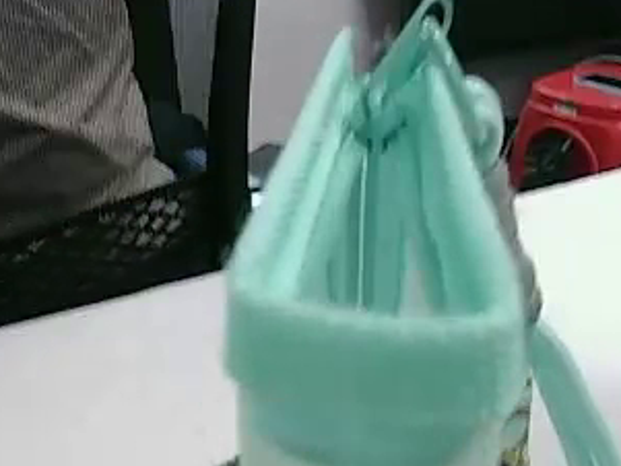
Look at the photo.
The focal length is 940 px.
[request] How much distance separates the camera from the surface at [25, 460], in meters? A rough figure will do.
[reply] 0.33 m
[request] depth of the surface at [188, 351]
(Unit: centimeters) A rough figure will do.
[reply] 38 cm
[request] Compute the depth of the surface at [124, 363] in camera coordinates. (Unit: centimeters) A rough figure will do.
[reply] 38 cm
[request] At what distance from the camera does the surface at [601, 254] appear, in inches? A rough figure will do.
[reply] 18 in
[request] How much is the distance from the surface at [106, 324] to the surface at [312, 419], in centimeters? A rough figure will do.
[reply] 31 cm
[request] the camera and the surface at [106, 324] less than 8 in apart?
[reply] no
